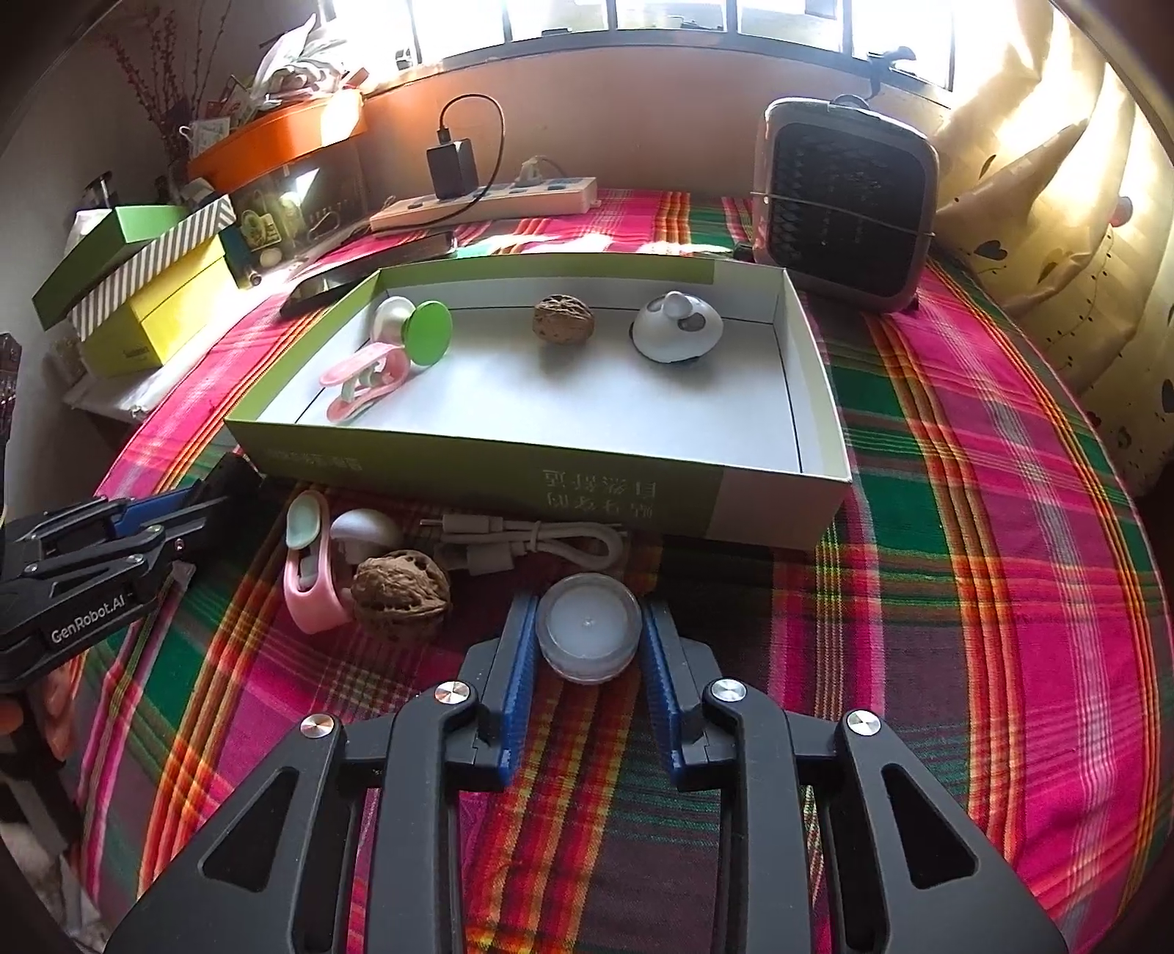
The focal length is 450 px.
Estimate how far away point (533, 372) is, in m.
0.204
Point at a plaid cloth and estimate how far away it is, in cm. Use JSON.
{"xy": [947, 604], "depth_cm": 11.5}
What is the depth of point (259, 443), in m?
0.154
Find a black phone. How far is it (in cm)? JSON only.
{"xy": [328, 286], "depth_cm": 30.2}
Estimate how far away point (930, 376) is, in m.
0.192
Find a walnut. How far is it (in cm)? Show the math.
Pixel: (564, 319)
Endpoints: (533, 319), (594, 319)
Size in pixels = 594 - 533 = 61 px
Actual size ~ 2.8 cm
Depth = focal length * actual size / size in pixels = 450 * 2.8 / 61 = 20.7 cm
